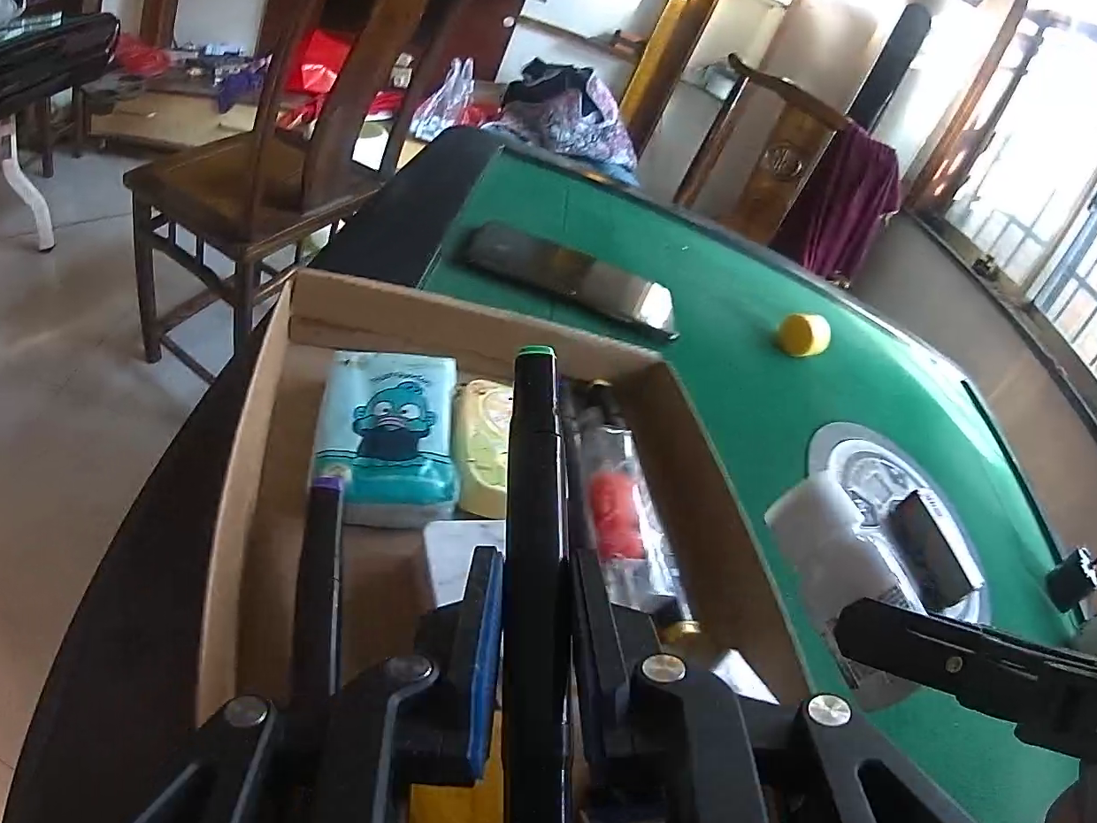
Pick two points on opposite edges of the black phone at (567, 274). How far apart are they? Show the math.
Actual size ≈ 15.8 cm
Edge pixels: (470, 238), (672, 314)
Size in the image = √((672 - 470)² + (314 - 238)²) = 216 px
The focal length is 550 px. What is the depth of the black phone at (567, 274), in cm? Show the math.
Depth = focal length × actual size / size in the image = 550 × 15.8 / 216 = 40.2 cm
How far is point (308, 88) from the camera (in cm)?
160.4
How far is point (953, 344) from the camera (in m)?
1.37
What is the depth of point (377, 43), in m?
0.64
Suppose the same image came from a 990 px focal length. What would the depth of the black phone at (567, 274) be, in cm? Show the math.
Depth = focal length × actual size / size in the image = 990 × 15.8 / 216 = 72.4 cm
